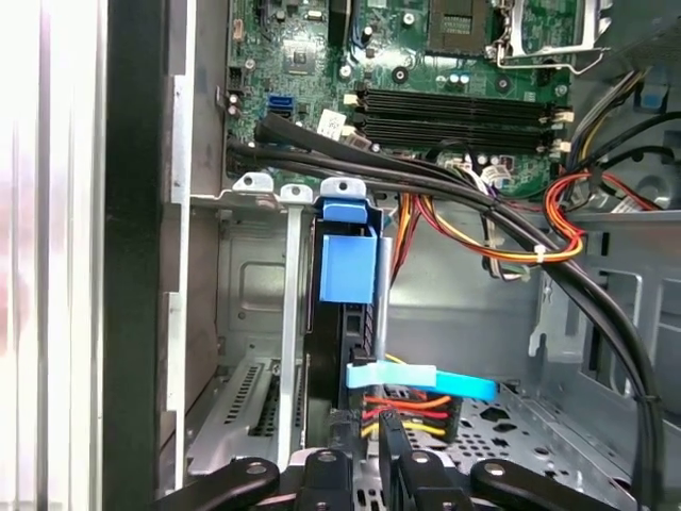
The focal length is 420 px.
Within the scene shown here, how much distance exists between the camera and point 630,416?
231 millimetres

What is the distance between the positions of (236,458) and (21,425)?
247 millimetres

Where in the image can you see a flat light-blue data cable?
[426,377]

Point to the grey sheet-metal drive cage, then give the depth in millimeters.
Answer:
(256, 320), 319 millimeters

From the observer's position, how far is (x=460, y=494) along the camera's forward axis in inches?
3.58

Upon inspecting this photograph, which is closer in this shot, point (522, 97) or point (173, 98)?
point (173, 98)

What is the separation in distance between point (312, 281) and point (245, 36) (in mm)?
210

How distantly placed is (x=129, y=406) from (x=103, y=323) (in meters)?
0.031

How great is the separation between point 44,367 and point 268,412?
0.689ft

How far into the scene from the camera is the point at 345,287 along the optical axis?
16.4cm

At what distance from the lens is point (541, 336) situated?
0.921 ft

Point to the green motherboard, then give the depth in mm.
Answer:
(447, 64), 297 mm

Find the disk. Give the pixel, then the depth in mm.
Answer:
(350,267), 164 mm

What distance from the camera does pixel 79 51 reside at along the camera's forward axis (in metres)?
0.301

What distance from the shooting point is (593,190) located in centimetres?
27.1

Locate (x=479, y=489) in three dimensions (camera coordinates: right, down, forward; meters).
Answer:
(0.035, 0.057, 0.104)

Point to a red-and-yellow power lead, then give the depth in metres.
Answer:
(410,405), 0.180 metres

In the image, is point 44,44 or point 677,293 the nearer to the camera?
point 677,293

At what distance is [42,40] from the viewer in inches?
11.77

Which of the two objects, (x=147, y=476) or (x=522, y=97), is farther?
(x=522, y=97)

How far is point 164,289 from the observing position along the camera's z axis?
14.8 centimetres

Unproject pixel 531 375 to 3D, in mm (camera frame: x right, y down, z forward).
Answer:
(152, 92, 334)
